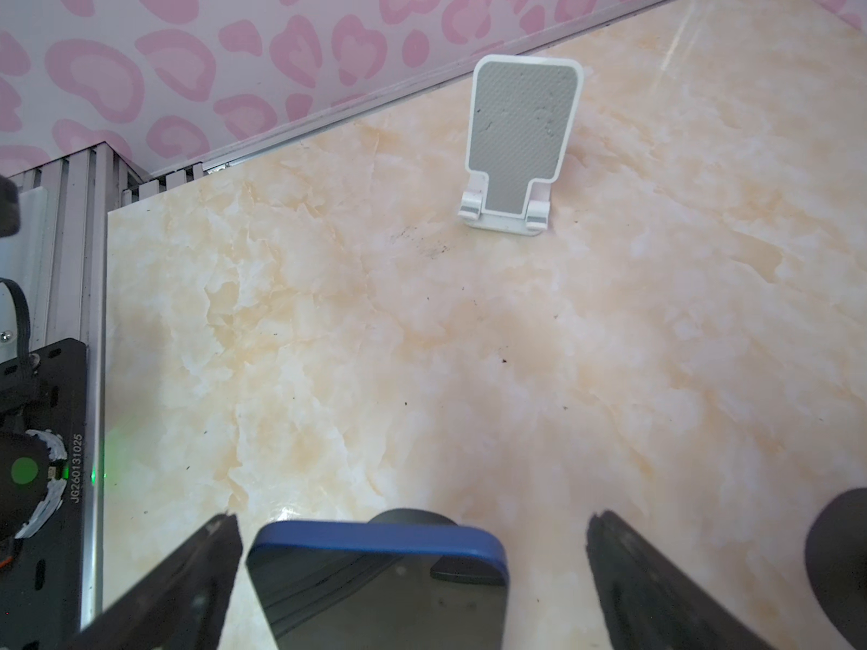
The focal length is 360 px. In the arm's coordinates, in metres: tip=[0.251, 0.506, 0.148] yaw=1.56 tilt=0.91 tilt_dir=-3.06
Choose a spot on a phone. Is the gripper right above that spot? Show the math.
Phone: at (376, 584)
Going straight down, the gripper lands at: (406, 534)
Gap right in the picture: about -0.009 m
Gap up in the picture: about -0.012 m
Picture right, in the arm's axes = (cos(yaw), sin(yaw)) = (cos(1.56), sin(1.56)) = (0.011, 1.000)
Picture up, in the arm's axes = (-sin(yaw), cos(yaw)) = (-1.000, 0.011)
Move = gap right * picture right + gap up * picture up = -0.009 * (0.011, 1.000) + (-0.012) * (-1.000, 0.011) = (0.012, -0.009) m
New position = tip + move = (0.251, 0.506) + (0.012, -0.009) = (0.263, 0.497) m
Distance to move = sqrt(0.012^2 + (-0.009)^2) = 0.015 m
Lined up (within 0.02 m)? 0.015 < 0.02, so yes
